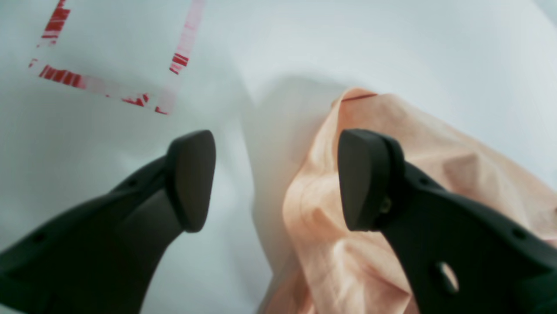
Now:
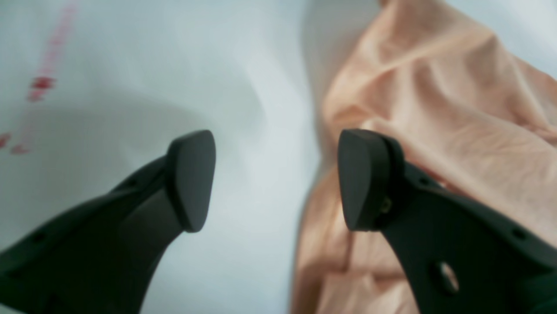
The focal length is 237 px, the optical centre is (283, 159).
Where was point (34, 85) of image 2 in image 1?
[172, 58]
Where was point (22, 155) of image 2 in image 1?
[160, 115]
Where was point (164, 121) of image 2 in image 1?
[271, 103]
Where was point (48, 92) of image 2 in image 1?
[183, 65]
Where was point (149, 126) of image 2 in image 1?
[260, 106]
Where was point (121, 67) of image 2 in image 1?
[240, 54]
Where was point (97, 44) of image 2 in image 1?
[222, 31]
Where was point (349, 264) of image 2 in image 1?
hidden
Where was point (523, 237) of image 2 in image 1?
on the gripper
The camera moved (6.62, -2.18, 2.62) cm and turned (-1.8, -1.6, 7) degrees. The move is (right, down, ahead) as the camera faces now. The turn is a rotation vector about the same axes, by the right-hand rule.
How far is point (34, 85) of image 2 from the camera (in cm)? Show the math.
Match in image 1: (172, 58)
Lens distortion: too large to triangulate
Estimated depth ≈ 13.6 cm
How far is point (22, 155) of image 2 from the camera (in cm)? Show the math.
Match in image 1: (160, 115)
Lens distortion: too large to triangulate
Estimated depth ≈ 12.9 cm
